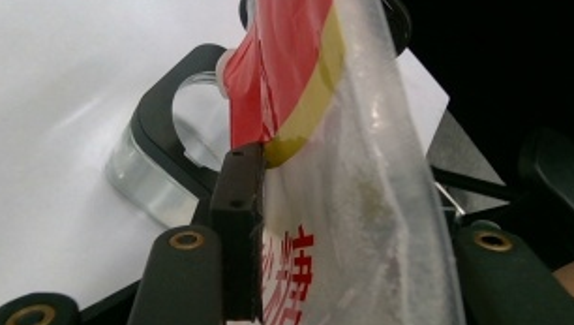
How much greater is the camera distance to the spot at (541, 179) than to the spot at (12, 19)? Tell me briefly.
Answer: Estimated 4.8 in.
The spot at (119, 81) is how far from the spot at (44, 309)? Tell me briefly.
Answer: ~9.2 in
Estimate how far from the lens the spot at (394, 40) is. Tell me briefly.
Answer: The camera is 7.3 in from the spot at (394, 40).
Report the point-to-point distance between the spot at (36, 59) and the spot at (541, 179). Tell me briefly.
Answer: My estimate is 15.8 in.
